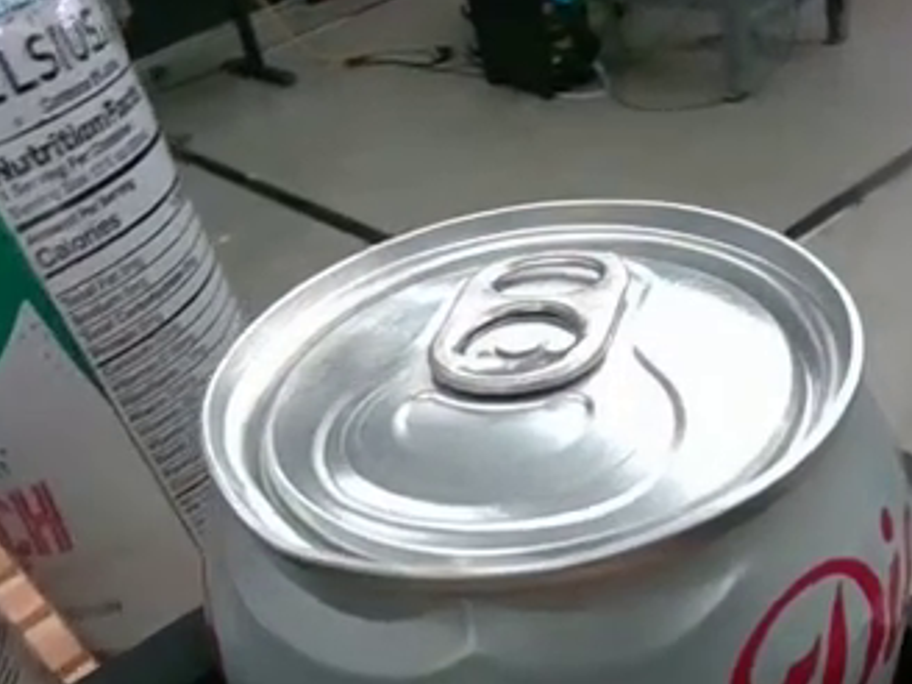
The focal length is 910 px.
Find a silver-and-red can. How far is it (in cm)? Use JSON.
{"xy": [568, 618], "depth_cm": 6.3}
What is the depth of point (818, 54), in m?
3.089
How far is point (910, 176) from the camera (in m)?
2.351
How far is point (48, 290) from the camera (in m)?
0.123
